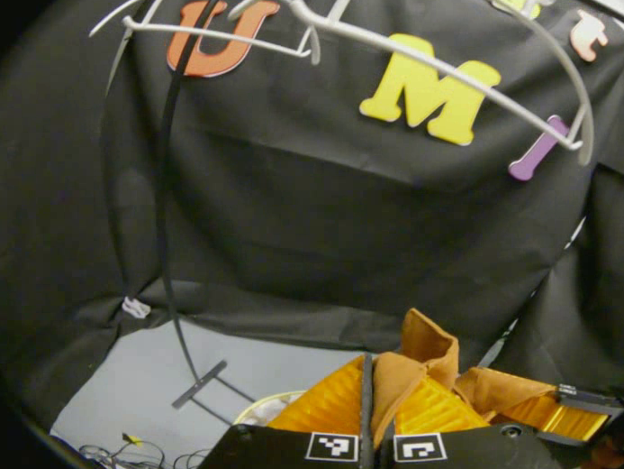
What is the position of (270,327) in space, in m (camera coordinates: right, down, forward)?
(-0.186, 0.430, 1.129)

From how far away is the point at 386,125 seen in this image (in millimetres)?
633

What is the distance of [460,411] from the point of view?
0.075 metres

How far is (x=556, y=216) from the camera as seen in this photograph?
0.657 meters

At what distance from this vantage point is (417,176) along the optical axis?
69.7cm

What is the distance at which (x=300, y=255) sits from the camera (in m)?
0.898

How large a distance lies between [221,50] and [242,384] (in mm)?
1229

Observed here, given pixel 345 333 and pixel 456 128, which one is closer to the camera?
pixel 456 128

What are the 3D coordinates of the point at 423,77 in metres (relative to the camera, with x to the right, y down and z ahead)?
(0.239, -0.425, 0.546)

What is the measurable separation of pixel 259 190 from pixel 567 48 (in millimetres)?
1051

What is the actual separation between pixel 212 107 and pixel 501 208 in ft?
2.868

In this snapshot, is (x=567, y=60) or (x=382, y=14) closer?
(x=567, y=60)

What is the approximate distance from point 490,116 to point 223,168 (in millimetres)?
719

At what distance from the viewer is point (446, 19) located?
0.463m

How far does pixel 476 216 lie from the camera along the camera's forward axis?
0.751 metres

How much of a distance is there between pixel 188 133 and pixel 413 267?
81.6 centimetres

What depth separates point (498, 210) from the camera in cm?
72.3

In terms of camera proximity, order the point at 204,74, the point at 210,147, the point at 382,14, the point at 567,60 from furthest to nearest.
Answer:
the point at 210,147 > the point at 204,74 > the point at 382,14 > the point at 567,60

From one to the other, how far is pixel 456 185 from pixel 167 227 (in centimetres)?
89.6

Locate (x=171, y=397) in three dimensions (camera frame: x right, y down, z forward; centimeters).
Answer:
(-58.5, 67.7, 83.6)

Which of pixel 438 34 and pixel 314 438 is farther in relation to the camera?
pixel 438 34

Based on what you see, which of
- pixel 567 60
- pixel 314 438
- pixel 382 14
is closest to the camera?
pixel 314 438

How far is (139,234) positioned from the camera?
2.859ft
